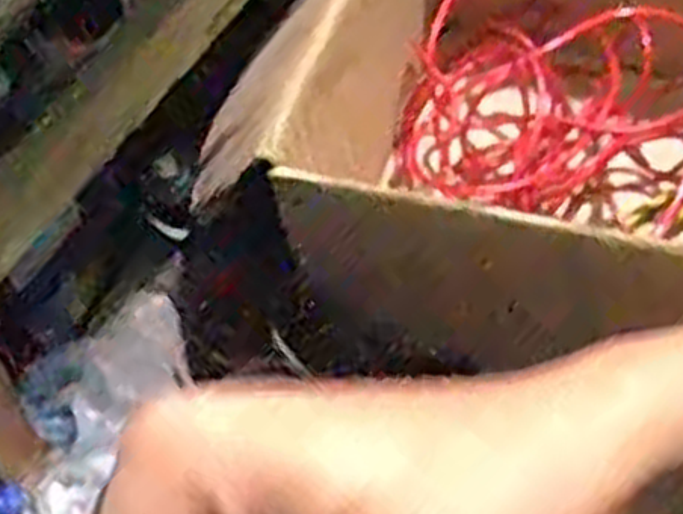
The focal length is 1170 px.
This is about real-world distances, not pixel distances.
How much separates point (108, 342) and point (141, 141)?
0.510 ft

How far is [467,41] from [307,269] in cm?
31.2

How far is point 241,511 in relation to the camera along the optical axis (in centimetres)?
19.4

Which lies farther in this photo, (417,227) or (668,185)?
(668,185)

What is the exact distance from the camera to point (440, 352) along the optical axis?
2.537 feet

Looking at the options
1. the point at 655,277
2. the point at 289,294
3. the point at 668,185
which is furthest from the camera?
the point at 668,185

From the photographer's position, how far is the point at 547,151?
952mm

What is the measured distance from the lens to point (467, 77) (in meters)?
1.010

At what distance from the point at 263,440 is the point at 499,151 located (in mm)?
785

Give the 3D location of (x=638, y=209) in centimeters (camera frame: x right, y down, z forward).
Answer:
(24.1, -3.9, 95.2)

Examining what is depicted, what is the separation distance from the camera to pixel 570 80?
100.3 cm

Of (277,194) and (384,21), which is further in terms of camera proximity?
(384,21)

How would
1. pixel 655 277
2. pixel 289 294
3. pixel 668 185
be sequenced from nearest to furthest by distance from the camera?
pixel 655 277, pixel 289 294, pixel 668 185

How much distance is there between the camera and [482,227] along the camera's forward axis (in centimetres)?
72.2

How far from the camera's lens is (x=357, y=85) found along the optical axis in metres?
0.997

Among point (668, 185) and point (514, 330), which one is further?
point (668, 185)

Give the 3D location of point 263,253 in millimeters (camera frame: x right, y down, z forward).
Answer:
(-54, -3, 810)

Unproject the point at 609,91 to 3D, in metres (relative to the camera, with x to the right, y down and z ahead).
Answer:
(0.226, -0.139, 0.991)

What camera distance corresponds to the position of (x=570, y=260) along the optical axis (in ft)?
2.339

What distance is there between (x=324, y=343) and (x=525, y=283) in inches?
6.09

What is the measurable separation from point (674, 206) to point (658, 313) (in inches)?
10.25

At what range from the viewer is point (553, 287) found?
2.371 feet

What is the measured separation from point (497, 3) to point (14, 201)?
0.422m
